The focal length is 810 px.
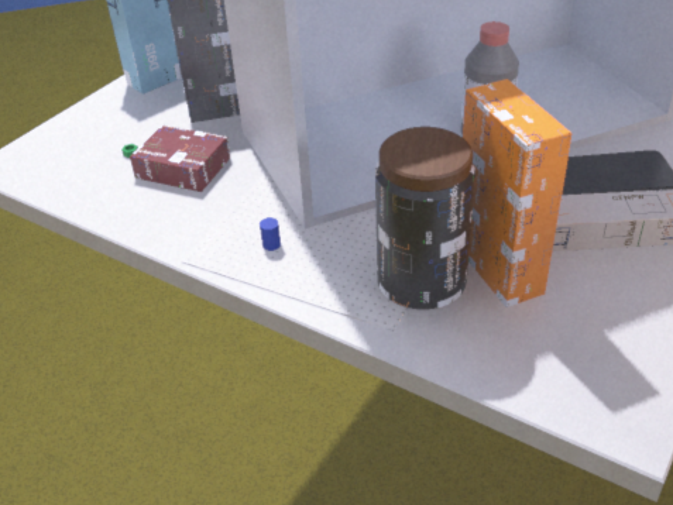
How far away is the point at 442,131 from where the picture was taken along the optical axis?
66.7 cm

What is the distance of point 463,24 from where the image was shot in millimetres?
981

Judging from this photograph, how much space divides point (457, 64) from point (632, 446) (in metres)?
0.567

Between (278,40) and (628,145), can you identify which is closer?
(278,40)

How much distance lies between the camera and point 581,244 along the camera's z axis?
0.764m

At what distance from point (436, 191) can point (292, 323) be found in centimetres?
18.5

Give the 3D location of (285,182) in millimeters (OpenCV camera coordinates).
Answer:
(-51, -71, 828)

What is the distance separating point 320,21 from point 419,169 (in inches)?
13.64

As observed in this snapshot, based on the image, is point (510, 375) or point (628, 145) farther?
point (628, 145)

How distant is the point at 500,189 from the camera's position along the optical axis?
662mm

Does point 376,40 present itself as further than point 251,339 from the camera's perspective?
No

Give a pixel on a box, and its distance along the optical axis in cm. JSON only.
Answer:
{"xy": [181, 158], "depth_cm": 86.5}

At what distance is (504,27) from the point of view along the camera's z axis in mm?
830

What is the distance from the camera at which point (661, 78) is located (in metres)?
0.916

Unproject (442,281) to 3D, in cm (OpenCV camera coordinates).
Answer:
(9.0, 2.5, 68.8)

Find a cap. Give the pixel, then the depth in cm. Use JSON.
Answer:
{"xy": [270, 233], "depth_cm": 77.1}

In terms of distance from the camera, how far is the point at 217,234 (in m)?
0.808

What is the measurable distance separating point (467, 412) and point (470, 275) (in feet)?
0.474

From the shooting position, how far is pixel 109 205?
85.7 centimetres
